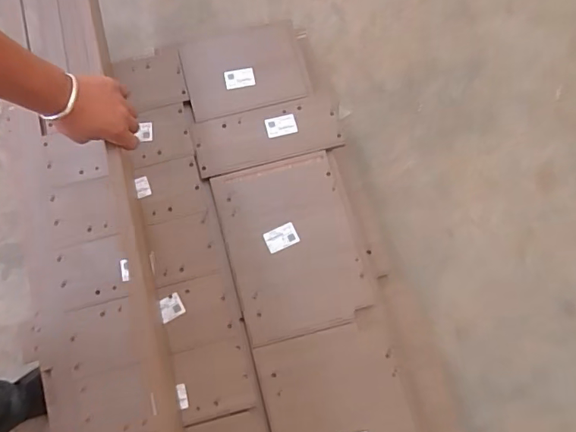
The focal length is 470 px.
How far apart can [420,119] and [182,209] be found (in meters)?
0.664

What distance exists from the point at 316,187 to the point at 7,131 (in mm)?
703

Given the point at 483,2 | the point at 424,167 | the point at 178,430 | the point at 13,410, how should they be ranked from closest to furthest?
1. the point at 178,430
2. the point at 13,410
3. the point at 424,167
4. the point at 483,2

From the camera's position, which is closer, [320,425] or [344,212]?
[320,425]

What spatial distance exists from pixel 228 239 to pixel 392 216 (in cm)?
51.2

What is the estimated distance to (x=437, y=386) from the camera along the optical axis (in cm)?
96.0

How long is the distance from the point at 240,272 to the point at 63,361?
36.1cm

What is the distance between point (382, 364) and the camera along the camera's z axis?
0.861m

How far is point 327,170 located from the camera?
0.940 meters

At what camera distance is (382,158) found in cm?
125.0

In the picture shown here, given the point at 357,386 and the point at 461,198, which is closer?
the point at 357,386

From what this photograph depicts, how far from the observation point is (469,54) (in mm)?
1346

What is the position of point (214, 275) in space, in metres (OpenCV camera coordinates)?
(-0.140, 0.109, 0.880)

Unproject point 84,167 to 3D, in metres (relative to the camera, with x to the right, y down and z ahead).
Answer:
(-0.400, -0.095, 0.891)

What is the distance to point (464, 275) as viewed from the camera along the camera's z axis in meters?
1.181

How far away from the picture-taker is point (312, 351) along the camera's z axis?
2.777 ft

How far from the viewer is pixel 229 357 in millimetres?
843

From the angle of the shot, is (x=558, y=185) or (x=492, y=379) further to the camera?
(x=558, y=185)

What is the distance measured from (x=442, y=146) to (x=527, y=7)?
51.7cm

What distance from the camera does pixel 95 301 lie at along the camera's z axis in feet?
2.746

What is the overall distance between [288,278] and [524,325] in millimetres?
583

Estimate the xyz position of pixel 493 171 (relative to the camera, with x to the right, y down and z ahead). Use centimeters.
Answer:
(49.8, -11.0, 121.5)

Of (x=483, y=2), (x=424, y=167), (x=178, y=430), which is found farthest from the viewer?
(x=483, y=2)
